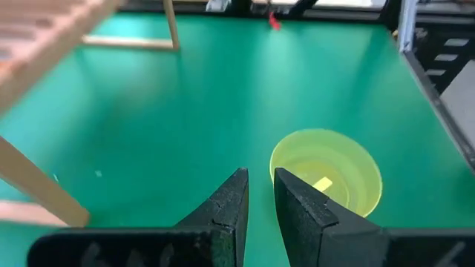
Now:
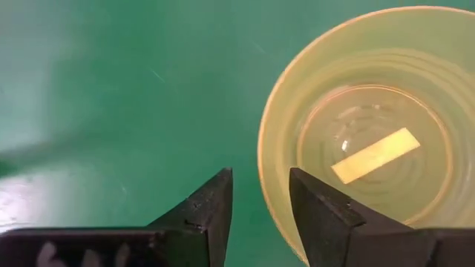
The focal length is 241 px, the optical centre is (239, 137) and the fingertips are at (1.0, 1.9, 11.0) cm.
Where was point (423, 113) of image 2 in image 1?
[332, 171]
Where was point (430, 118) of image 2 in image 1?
[335, 173]
